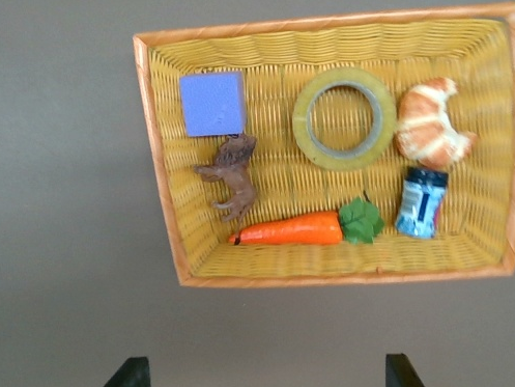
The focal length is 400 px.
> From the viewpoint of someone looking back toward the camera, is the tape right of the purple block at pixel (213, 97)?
no
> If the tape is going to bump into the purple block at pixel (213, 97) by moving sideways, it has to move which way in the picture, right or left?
left
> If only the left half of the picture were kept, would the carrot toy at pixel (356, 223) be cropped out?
yes
